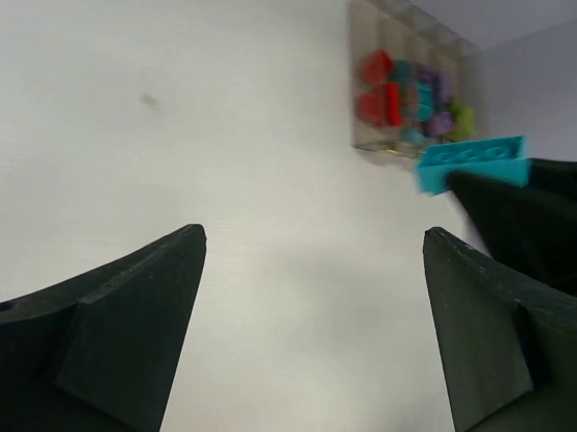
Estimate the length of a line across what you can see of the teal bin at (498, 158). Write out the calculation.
Physical span ≈ 6.4 cm
Opposite edges: (416, 170), (530, 160)
Span in the image = √((530 − 416)² + (170 − 160)²) = 114 px
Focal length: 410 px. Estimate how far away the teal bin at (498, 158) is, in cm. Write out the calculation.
Depth = focal length × physical span ÷ span in the image = 410 × 6.4 ÷ 114 = 23.0 cm
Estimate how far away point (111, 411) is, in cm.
8.7
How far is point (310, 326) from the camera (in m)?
0.49
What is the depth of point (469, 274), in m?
0.10
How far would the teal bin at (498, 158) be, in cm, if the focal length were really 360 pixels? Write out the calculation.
Depth = focal length × physical span ÷ span in the image = 360 × 6.4 ÷ 114 = 20.2 cm
